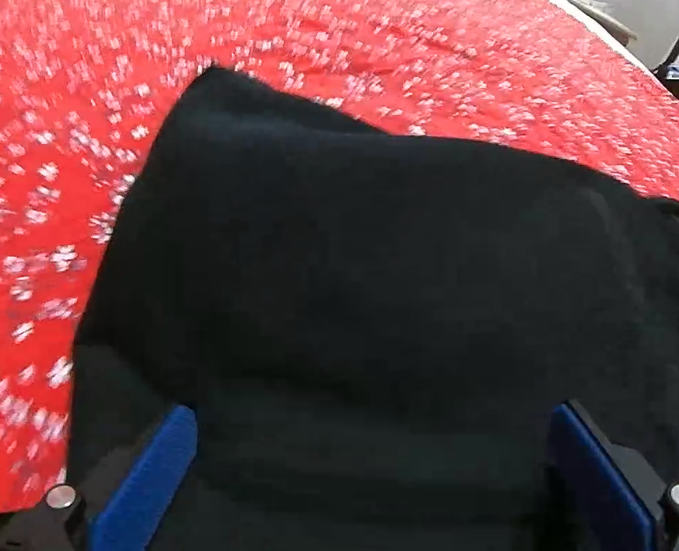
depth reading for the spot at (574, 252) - 5.8 inches
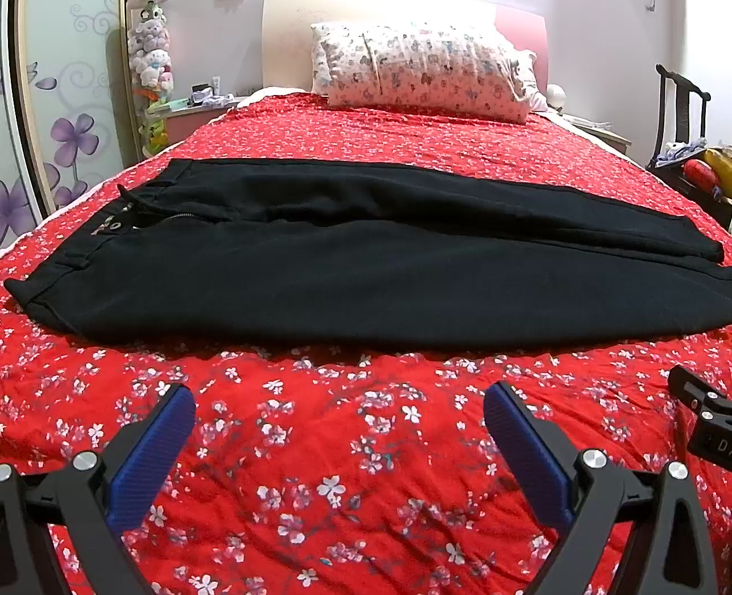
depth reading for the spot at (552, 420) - 5.9 inches
